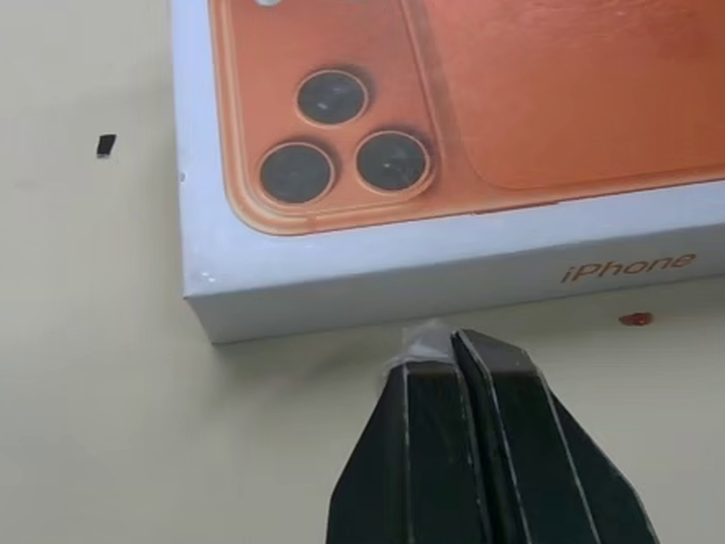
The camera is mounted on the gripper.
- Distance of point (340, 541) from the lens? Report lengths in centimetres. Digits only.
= 6.1
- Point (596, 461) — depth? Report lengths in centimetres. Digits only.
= 6.5
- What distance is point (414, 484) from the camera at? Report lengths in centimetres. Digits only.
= 6.2
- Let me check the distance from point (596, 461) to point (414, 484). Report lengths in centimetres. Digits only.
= 1.9
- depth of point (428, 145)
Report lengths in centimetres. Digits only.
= 13.2
